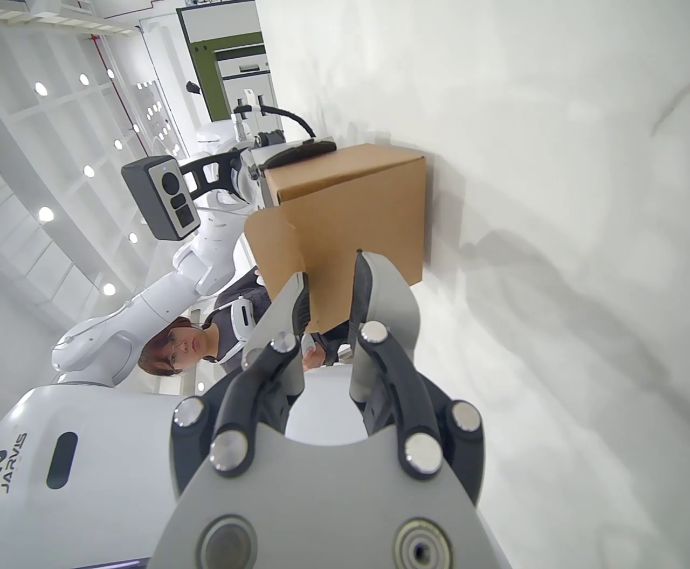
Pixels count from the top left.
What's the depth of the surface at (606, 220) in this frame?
It's about 0.067 m away.
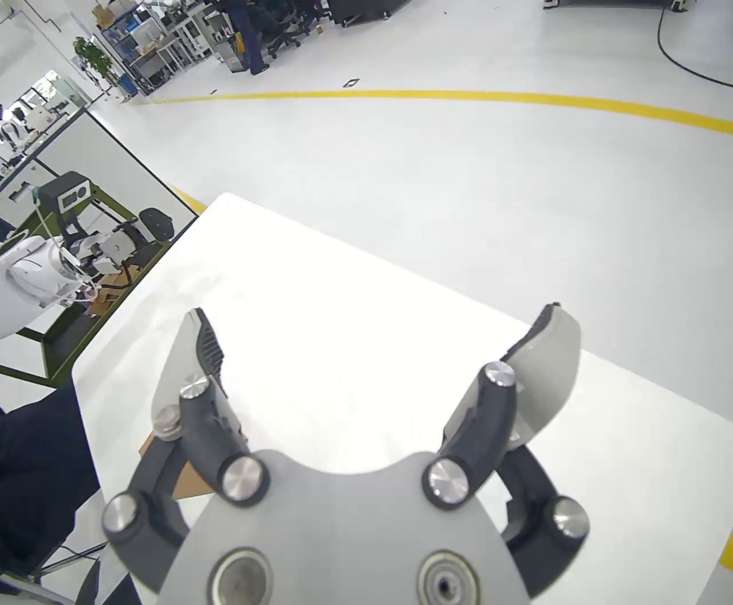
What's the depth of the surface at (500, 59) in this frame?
It's about 1.864 m away.
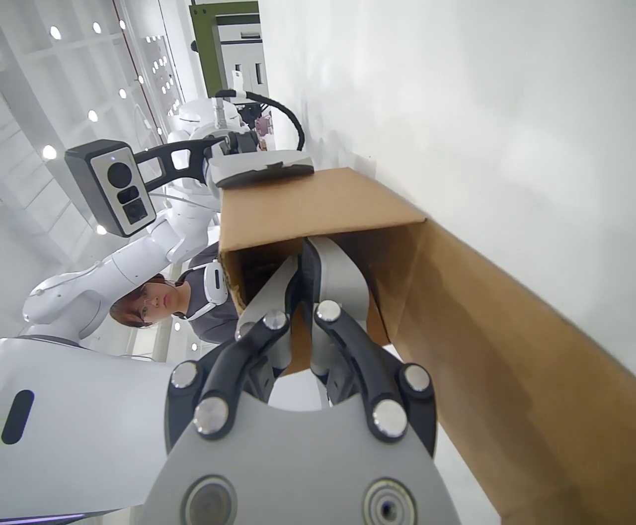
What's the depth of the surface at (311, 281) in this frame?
It's about 0.106 m away.
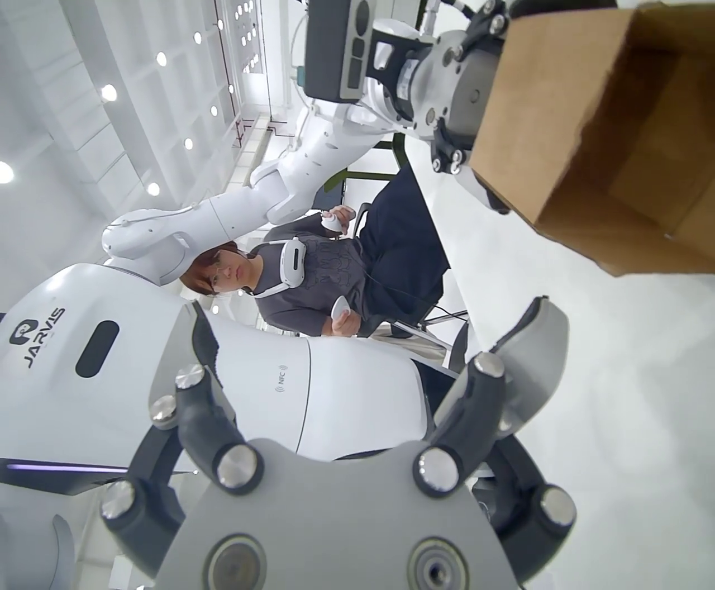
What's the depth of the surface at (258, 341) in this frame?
It's about 0.414 m away.
